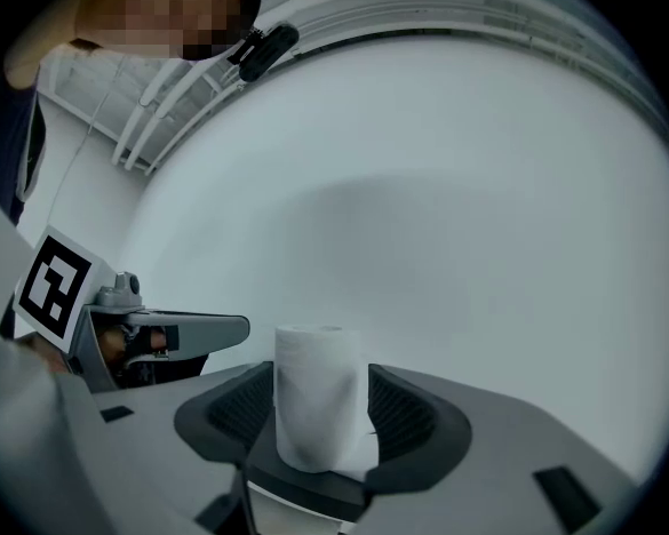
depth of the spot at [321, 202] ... 28 centimeters.
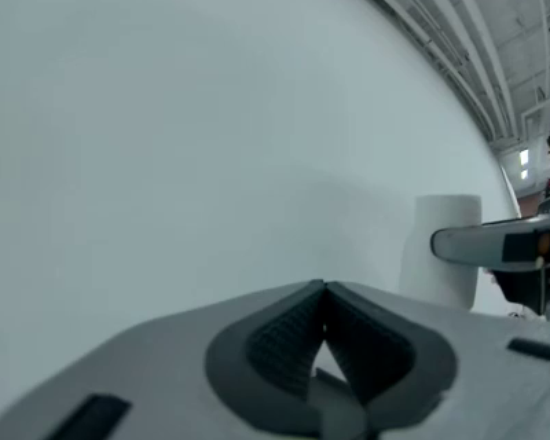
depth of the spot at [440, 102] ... 76 centimeters.
